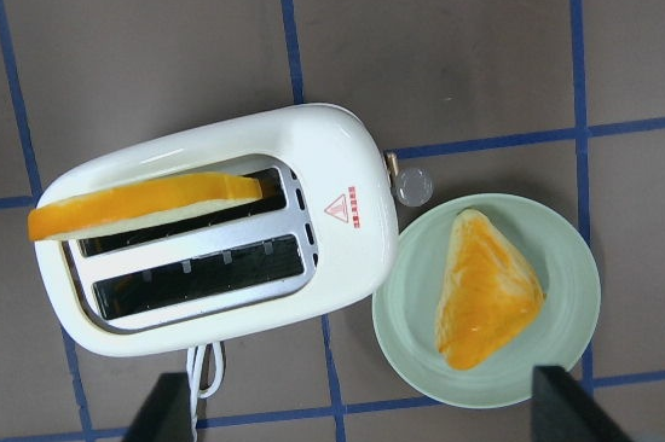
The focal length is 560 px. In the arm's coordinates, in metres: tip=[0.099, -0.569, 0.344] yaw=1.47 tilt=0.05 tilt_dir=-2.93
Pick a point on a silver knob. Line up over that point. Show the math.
Silver knob: pixel (412, 186)
Spot straight below the gripper: (341, 253)
Gap right in the image ~ 0.068 m
Gap up in the image ~ 0.027 m
Image right, in the arm's axes = (cos(yaw), sin(yaw)) = (cos(1.47), sin(1.47)) = (0.101, 0.995)
Image up, in the arm's axes = (-sin(yaw), cos(yaw)) = (-0.995, 0.101)
Move = gap right * image right + gap up * image up = 0.068 * (0.101, 0.995) + 0.027 * (-0.995, 0.101) = (-0.020, 0.070) m
Target = tip + move = (0.099, -0.569) + (-0.020, 0.070) = (0.079, -0.499) m
Distance to move = sqrt((-0.020)**2 + 0.070**2) = 0.073 m
Already lined up (within 0.02 m)? 0.073 >= 0.02, so no
